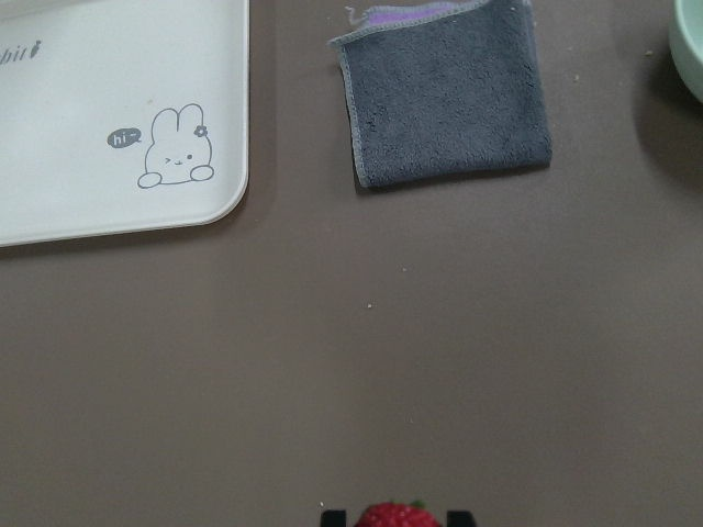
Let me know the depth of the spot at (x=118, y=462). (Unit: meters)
0.332 m.
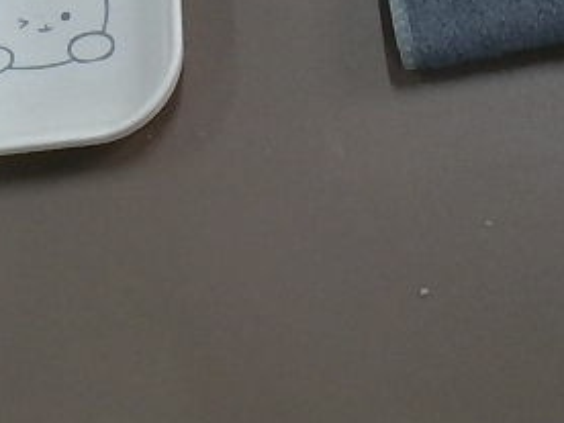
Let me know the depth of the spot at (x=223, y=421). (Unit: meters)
0.322 m.
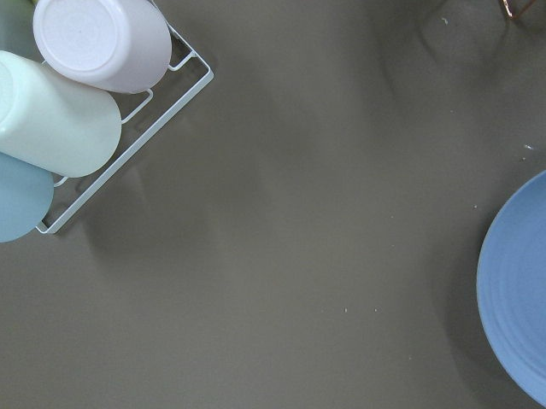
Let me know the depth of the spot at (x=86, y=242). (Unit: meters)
0.391 m.
